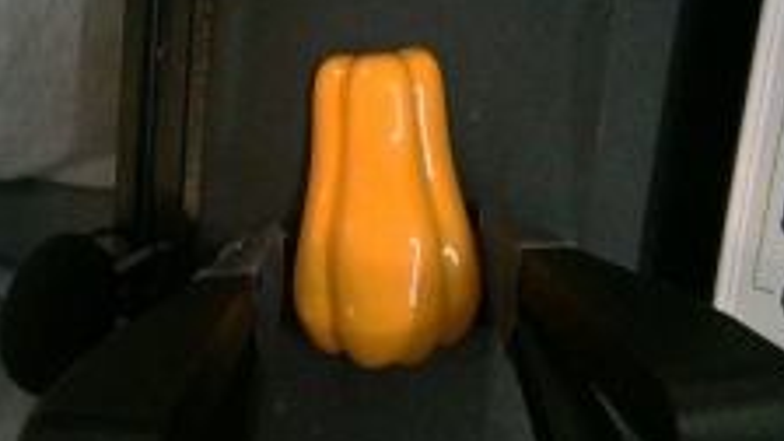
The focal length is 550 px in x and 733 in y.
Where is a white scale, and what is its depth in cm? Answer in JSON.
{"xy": [761, 271], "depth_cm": 13.0}
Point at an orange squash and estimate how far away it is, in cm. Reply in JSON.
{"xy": [386, 271], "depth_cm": 13.4}
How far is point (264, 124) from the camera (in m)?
0.15
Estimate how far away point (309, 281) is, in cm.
13.9
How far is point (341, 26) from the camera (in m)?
0.15
